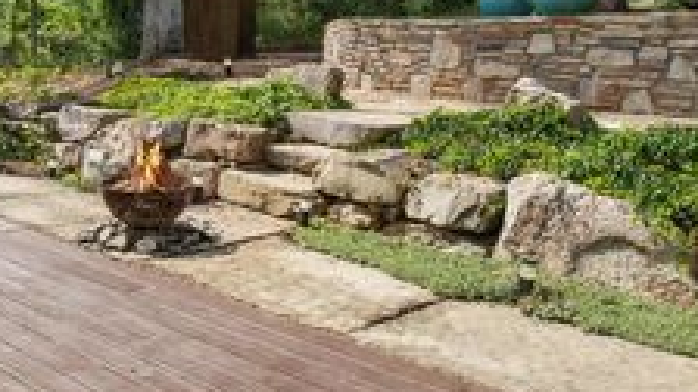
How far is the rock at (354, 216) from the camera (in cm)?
518.0
